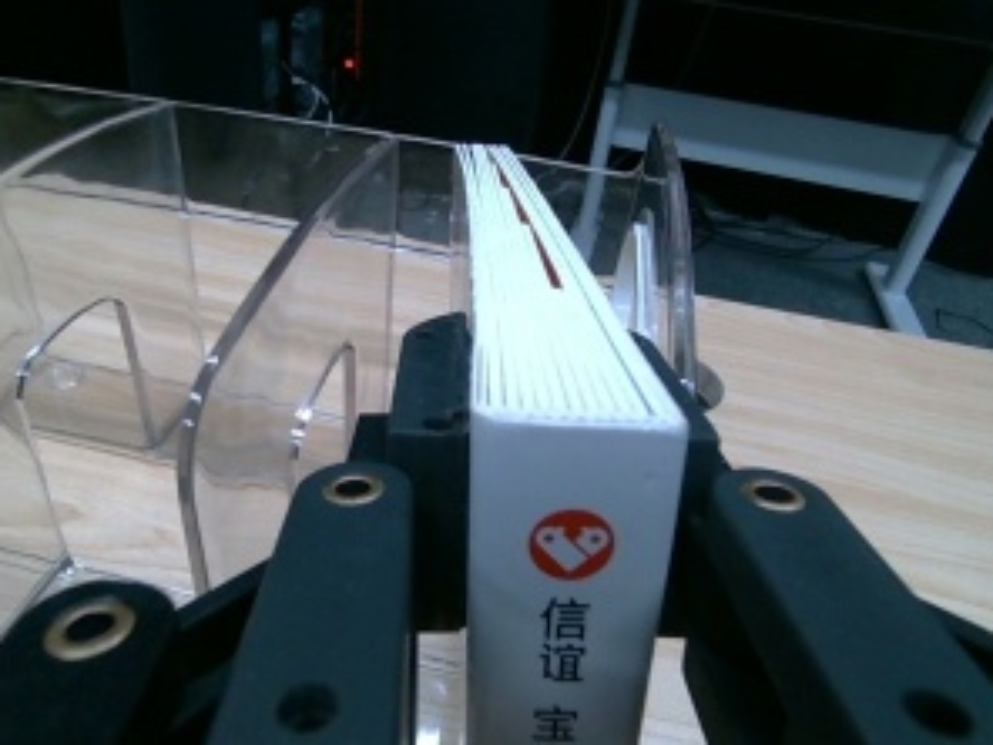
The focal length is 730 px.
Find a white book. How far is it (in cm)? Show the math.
Location: (571, 441)
Edge pixels: (472, 451), (687, 450)
Apparent span = √((687 − 472)² + (451 − 450)²) = 215 px
True span ≈ 2.0 cm
Distance from the camera = focal length × true span ÷ apparent span = 730 × 2.0 ÷ 215 = 6.8 cm
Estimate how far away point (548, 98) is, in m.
1.684
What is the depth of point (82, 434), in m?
0.286
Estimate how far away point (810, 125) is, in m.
1.539
